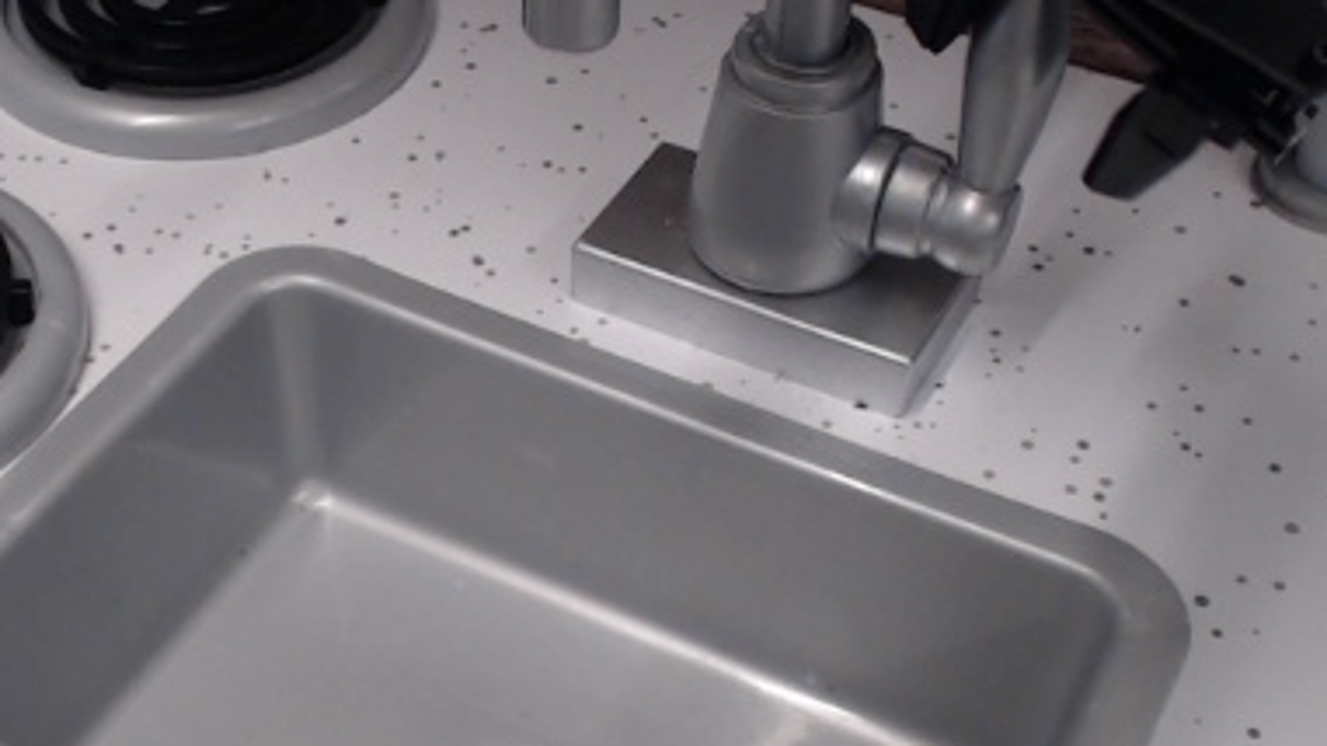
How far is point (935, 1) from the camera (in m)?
0.46
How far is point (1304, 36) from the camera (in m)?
0.40
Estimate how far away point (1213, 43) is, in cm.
41.0
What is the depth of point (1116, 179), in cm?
45.1
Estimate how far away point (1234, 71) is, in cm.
40.8
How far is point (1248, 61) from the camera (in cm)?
40.8
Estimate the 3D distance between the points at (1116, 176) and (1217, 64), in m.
0.04
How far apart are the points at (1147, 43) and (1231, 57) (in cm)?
2.0
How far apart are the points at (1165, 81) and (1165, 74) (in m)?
0.002
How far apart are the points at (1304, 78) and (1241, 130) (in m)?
0.03
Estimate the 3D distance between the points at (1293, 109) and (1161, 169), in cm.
3.2
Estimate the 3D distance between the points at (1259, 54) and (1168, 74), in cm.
2.2
